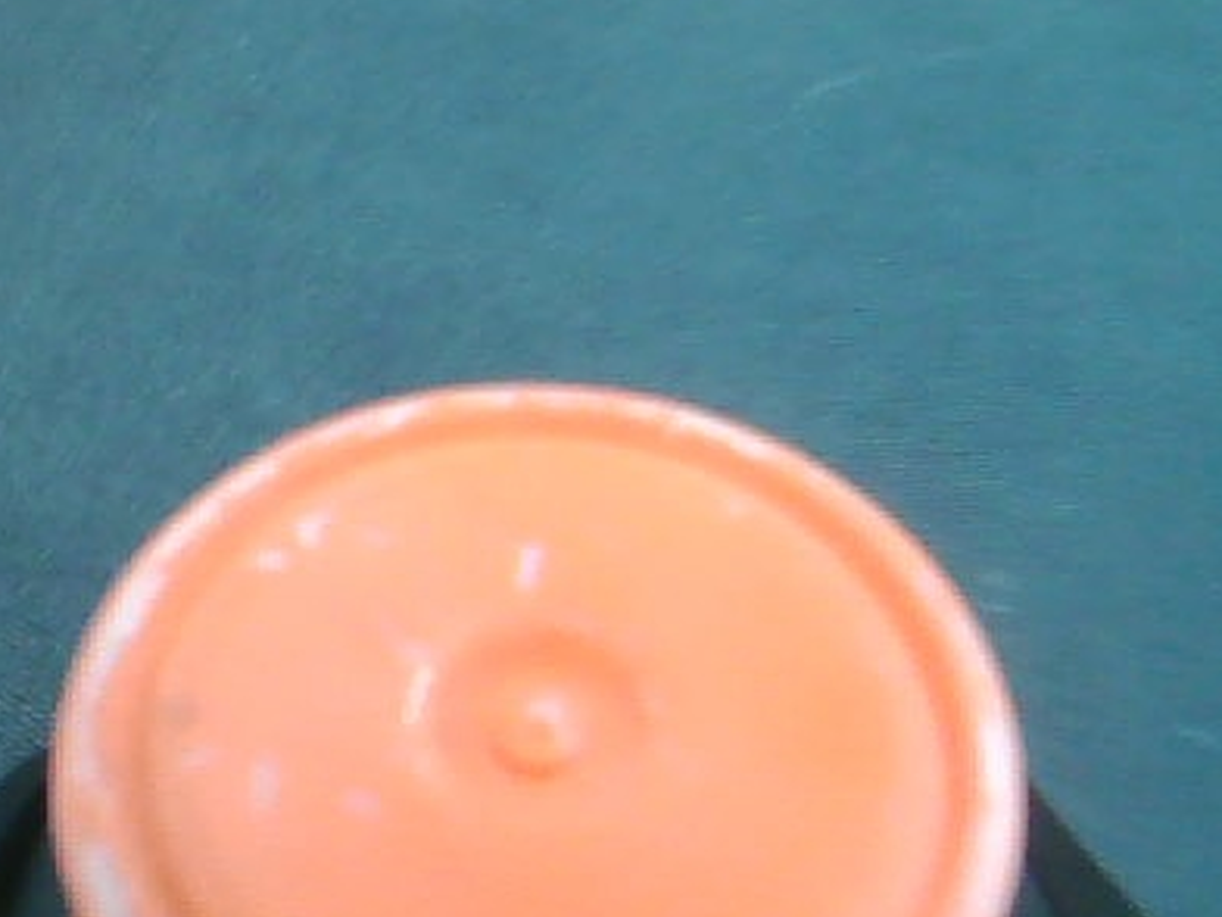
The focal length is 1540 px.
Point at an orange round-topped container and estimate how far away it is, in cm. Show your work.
Pixel: (540, 762)
Edge pixels: (54, 804), (1020, 804)
Apparent size = 1020 - 54 = 966 px
True size ≈ 4.7 cm
Distance from the camera = focal length × true size / apparent size = 1540 × 4.7 / 966 = 7.5 cm
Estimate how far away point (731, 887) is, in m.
0.07
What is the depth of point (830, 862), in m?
0.07
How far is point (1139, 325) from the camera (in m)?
0.35
